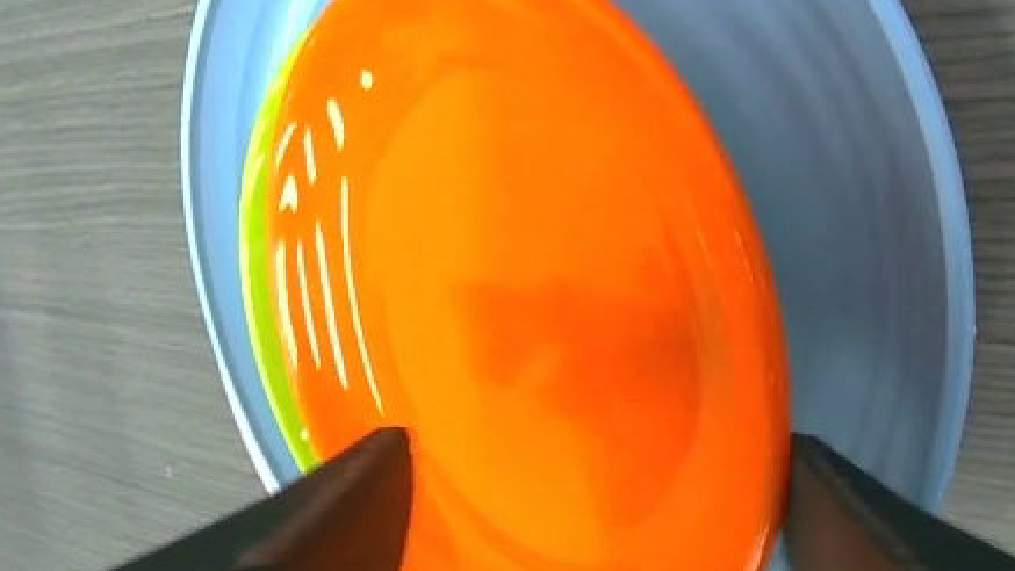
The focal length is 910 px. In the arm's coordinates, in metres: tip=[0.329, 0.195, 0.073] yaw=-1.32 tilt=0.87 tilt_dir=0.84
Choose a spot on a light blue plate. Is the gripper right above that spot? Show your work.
Light blue plate: pixel (837, 182)
Going straight down, the gripper lands at: (637, 431)
Gap right in the image ≈ 0.029 m
Gap up in the image ≈ 0.043 m
Image right, in the arm's axes = (cos(yaw), sin(yaw)) = (cos(-1.32), sin(-1.32)) = (0.248, -0.969)
Image up, in the arm's axes = (-sin(yaw), cos(yaw)) = (0.969, 0.248)
Move = gap right × image right + gap up × image up = 0.029 × (0.248, -0.969) + 0.043 × (0.969, 0.248) = (0.049, -0.017) m
Goal = tip + move = (0.329, 0.195) + (0.049, -0.017) = (0.378, 0.178) m
Length of the move = √(0.049² + (-0.017)²) = 0.052 m
Lined up (within 0.02 m)? 0.052 ≥ 0.02, so no
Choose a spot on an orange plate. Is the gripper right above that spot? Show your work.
Orange plate: pixel (537, 251)
Going straight down, the gripper lands at: (637, 431)
Gap right in the image ≈ -0.022 m
Gap up in the image ≈ 0.030 m
Image right, in the arm's axes = (cos(yaw), sin(yaw)) = (cos(-1.32), sin(-1.32)) = (0.248, -0.969)
Image up, in the arm's axes = (-sin(yaw), cos(yaw)) = (0.969, 0.248)
Move = gap right × image right + gap up × image up = -0.022 × (0.248, -0.969) + 0.030 × (0.969, 0.248) = (0.024, 0.029) m
Goal = tip + move = (0.329, 0.195) + (0.024, 0.029) = (0.353, 0.224) m
Length of the move = √(0.024² + 0.029²) = 0.038 m
Lined up (within 0.02 m)? 0.038 ≥ 0.02, so no
